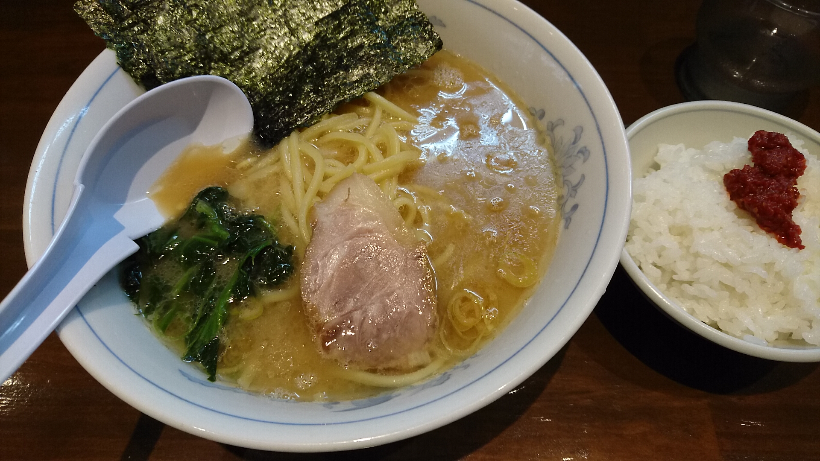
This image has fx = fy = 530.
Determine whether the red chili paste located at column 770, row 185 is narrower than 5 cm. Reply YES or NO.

YES

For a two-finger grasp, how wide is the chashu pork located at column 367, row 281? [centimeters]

4.4 cm

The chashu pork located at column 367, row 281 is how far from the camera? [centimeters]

18.1 cm

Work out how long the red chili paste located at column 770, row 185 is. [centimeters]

4.6 cm

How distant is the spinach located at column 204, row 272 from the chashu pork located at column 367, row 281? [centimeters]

5.5 cm

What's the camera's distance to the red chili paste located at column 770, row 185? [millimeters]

213 mm

